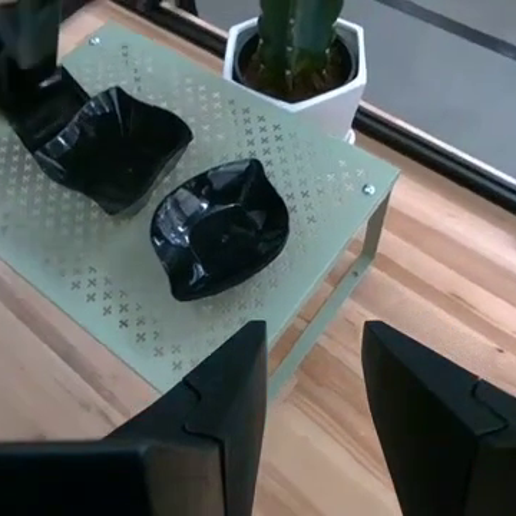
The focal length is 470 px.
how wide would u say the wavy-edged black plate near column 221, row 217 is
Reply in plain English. My estimate is 8.9 centimeters.
